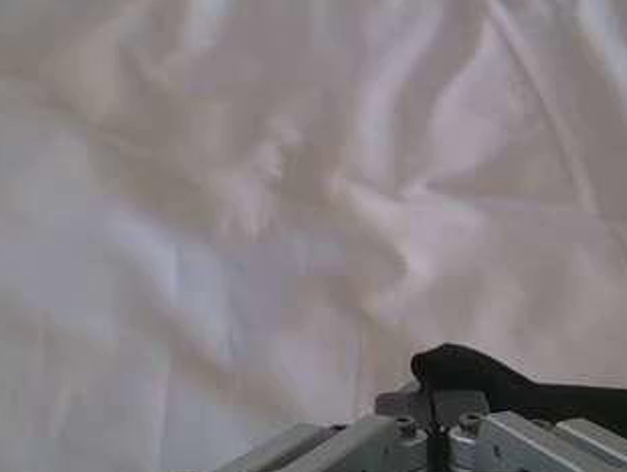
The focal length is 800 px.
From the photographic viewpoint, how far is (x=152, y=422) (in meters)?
0.241

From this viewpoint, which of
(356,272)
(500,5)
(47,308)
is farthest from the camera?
(500,5)

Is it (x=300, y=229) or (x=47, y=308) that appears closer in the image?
(x=47, y=308)

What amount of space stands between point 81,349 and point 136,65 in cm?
18.9

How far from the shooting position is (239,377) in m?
0.267

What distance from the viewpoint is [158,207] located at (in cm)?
30.8

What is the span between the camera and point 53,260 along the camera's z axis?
27.4cm

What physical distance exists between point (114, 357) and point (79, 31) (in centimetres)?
20.9

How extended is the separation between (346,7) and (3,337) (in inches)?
13.61

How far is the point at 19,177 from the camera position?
29.7 cm

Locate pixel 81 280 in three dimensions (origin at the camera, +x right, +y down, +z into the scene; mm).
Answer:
(-76, 15, 272)

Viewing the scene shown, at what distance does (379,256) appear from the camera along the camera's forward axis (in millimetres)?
337

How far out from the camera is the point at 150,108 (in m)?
0.378

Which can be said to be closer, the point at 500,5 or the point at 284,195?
the point at 284,195

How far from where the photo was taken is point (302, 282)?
1.012ft

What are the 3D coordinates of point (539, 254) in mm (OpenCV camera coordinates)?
(105, 8, 362)

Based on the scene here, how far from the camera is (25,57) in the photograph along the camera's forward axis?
0.367 meters

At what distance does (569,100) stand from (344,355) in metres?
0.289

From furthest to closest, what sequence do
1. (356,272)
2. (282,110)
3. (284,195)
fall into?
(282,110) > (284,195) > (356,272)

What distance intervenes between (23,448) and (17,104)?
0.160 m

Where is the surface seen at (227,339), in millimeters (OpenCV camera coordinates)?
(-29, 35, 276)

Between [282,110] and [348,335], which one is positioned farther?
[282,110]

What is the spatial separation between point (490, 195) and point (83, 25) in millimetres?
221
